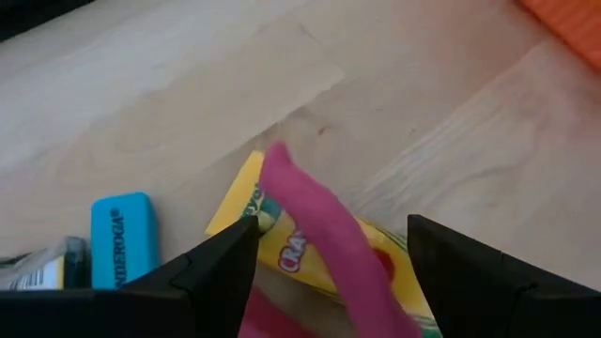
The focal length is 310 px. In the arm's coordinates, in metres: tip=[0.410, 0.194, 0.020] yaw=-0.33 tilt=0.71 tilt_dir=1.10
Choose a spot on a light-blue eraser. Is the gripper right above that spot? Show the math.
Light-blue eraser: at (119, 238)
Spot straight below the gripper: (331, 225)
Gap right in the image ~ -0.076 m
Gap up in the image ~ -0.005 m
Image right, in the arm's axes = (cos(yaw), sin(yaw)) = (cos(-0.33), sin(-0.33)) = (0.946, -0.324)
Image up, in the arm's axes = (-sin(yaw), cos(yaw)) = (0.324, 0.946)
Move = gap right * image right + gap up * image up = -0.076 * (0.946, -0.324) + (-0.005) * (0.324, 0.946) = (-0.074, 0.020) m
Target = tip + move = (0.410, 0.194) + (-0.074, 0.020) = (0.336, 0.214) m
Distance to move = sqrt((-0.074)**2 + 0.020**2) = 0.077 m
Lined up (within 0.02 m)? 0.077 >= 0.02, so no
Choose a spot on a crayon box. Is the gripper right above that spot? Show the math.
Crayon box: at (281, 246)
Spot straight below the gripper: (331, 225)
Gap right in the image ~ -0.018 m
Gap up in the image ~ -0.007 m
Image right, in the arm's axes = (cos(yaw), sin(yaw)) = (cos(-0.33), sin(-0.33)) = (0.946, -0.324)
Image up, in the arm's axes = (-sin(yaw), cos(yaw)) = (0.324, 0.946)
Move = gap right * image right + gap up * image up = -0.018 * (0.946, -0.324) + (-0.007) * (0.324, 0.946) = (-0.019, -0.001) m
Target = tip + move = (0.410, 0.194) + (-0.019, -0.001) = (0.391, 0.193) m
Distance to move = sqrt((-0.019)**2 + (-0.001)**2) = 0.019 m
Lined up (within 0.02 m)? 0.019 < 0.02, so yes
